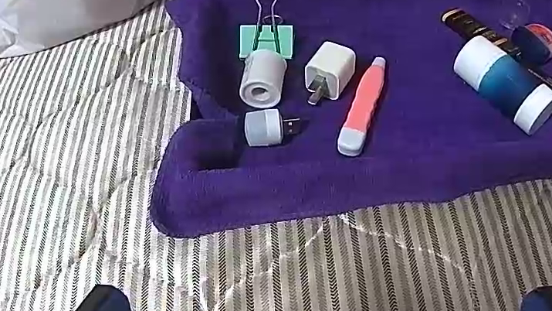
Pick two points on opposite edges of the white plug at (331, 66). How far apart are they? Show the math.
Actual span ≈ 4.6 cm
Opposite edges: (309, 101), (344, 46)
Span in pixels = √((344 − 309)² + (101 − 46)²) = 65 px
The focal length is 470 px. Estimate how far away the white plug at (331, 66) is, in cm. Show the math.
Distance = focal length × actual span ÷ span in pixels = 470 × 4.6 ÷ 65 = 33.3 cm
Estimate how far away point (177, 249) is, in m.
0.273
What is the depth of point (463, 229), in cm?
27.9
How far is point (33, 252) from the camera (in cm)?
26.8
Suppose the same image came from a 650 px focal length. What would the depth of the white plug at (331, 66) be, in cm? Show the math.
Distance = focal length × actual span ÷ span in pixels = 650 × 4.6 ÷ 65 = 46.0 cm
